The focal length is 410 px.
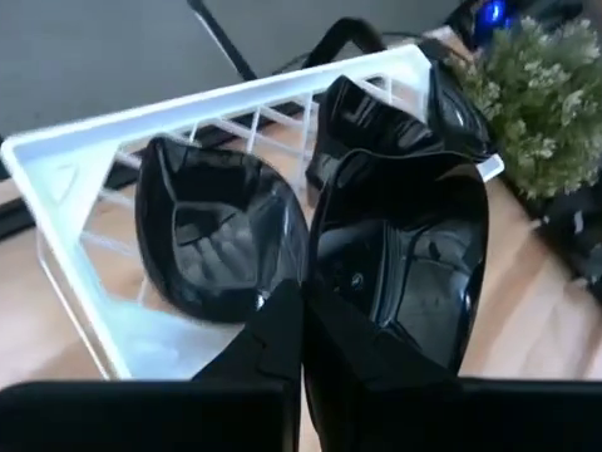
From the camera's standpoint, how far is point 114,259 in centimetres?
32.5

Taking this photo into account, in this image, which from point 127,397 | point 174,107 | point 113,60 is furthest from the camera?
point 113,60

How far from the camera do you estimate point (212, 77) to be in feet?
5.20

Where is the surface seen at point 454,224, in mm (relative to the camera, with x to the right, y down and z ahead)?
(51, -1, 141)

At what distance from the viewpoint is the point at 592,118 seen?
1.418ft

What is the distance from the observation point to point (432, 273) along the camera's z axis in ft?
0.46

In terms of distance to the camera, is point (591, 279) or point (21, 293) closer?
point (21, 293)

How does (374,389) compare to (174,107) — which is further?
(174,107)

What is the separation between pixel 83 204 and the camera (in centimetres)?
18.9

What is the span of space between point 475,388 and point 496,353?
525mm

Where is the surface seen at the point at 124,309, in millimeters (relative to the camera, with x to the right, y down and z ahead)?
(-80, 38, 177)

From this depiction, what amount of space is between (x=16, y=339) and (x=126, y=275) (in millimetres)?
89

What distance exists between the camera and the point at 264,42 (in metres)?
1.81

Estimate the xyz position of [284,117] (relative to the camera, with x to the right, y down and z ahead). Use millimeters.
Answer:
(-12, -75, 281)

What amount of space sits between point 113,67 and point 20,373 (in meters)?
1.38

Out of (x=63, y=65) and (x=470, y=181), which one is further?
(x=63, y=65)

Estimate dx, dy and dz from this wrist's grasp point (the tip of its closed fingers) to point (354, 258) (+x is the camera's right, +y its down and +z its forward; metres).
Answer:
(0.016, -0.010, 0.021)

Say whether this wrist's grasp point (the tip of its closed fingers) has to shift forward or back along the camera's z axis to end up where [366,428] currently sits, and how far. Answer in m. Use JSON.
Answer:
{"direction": "back", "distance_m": 0.051}

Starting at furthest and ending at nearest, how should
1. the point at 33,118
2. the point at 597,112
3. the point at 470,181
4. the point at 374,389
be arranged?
the point at 33,118 > the point at 597,112 > the point at 470,181 > the point at 374,389

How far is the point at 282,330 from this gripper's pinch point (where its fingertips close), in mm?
36

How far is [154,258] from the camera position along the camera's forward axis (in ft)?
0.55

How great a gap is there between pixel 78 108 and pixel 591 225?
136.0 centimetres

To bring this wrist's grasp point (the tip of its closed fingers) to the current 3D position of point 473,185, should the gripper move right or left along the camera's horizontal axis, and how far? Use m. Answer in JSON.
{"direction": "right", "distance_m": 0.057}

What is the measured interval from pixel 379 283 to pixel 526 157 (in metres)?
0.39

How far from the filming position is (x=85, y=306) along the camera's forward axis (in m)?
0.17

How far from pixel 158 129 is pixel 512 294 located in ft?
1.67

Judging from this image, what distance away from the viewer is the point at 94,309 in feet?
0.55
